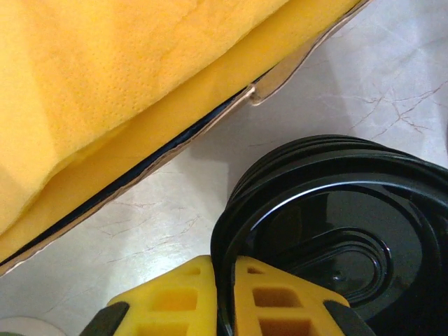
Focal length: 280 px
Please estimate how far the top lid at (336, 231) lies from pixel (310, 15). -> I get 2.8 inches.
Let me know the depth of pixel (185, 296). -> Roughly 2.8 inches.
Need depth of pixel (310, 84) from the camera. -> The camera is 4.9 inches from pixel (310, 84).
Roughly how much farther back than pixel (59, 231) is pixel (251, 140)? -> By about 1.7 inches.
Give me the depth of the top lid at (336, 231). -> It's 3.8 inches away.
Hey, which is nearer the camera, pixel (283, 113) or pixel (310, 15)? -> Pixel (310, 15), it seems.
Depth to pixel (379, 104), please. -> It's roughly 5.0 inches from the lens.
